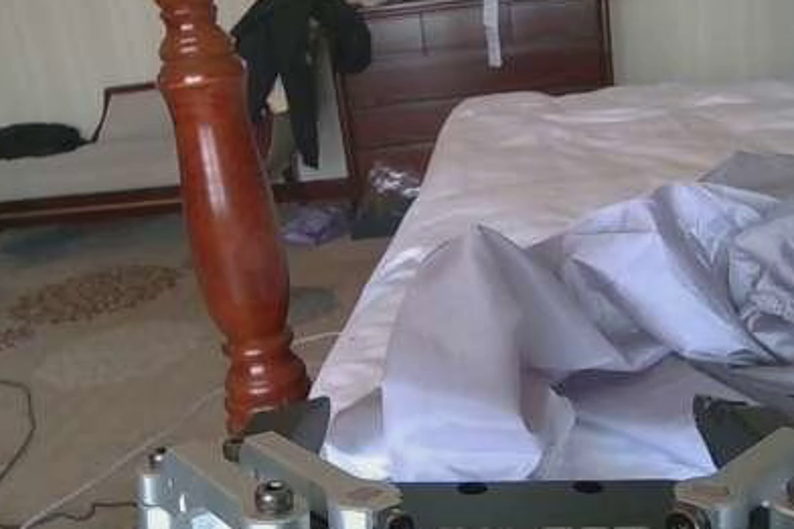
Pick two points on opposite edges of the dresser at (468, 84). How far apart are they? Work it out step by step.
Physical size ≈ 114.8 cm
Edge pixels: (338, 101), (610, 67)
Size in the image = √((610 − 338)² + (101 − 67)²) = 274 px
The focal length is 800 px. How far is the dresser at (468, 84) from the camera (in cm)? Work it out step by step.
Depth = focal length × physical size / size in the image = 800 × 114.8 / 274 = 335.2 cm
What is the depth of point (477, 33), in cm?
328.4
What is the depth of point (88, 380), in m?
2.15
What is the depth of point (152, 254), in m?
3.30
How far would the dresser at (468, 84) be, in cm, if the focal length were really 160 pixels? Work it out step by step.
Depth = focal length × physical size / size in the image = 160 × 114.8 / 274 = 67.0 cm
